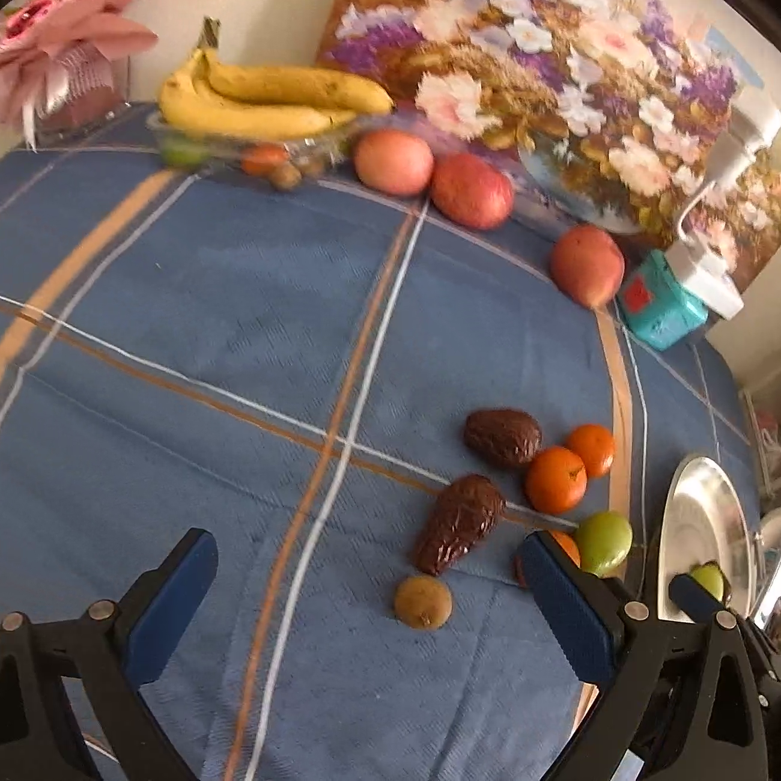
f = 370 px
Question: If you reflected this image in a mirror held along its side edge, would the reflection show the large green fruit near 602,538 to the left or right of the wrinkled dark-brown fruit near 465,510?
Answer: left

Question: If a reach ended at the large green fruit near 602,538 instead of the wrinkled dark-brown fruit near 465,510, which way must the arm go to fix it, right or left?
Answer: left

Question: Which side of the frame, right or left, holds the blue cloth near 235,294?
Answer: left

